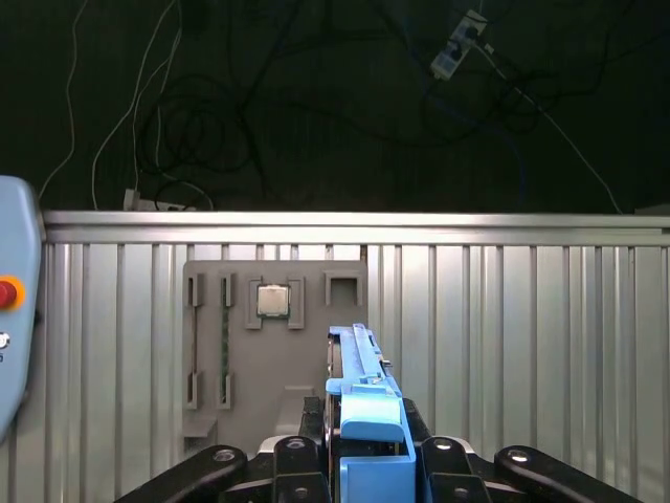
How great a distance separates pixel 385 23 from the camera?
4.358 feet

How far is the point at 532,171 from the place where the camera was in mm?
1348

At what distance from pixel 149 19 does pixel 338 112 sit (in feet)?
2.23

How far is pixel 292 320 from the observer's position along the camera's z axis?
460mm

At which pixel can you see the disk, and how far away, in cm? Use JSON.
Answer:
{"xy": [362, 381], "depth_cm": 14.8}

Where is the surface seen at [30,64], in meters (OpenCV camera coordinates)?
(-0.976, -0.617, 1.313)

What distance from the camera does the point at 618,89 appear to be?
135.6 centimetres

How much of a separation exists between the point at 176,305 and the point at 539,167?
1.27 m

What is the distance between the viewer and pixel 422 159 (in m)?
1.34

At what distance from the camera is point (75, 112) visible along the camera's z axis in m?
1.31

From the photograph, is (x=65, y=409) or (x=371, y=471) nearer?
(x=371, y=471)

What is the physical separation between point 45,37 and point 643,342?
5.707 ft

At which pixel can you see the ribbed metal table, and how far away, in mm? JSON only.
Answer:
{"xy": [503, 335], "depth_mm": 484}

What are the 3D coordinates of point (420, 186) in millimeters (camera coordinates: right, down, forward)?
(275, -229, 1337)

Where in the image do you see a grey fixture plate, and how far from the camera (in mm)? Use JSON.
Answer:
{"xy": [273, 356], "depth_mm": 465}

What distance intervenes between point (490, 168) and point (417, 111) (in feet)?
0.99

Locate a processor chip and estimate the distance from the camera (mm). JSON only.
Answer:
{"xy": [273, 302], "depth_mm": 457}

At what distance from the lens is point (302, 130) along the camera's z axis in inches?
52.12

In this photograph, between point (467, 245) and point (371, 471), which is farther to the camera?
point (467, 245)

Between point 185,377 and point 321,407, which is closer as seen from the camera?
point 321,407

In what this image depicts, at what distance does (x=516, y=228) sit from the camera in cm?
48.4
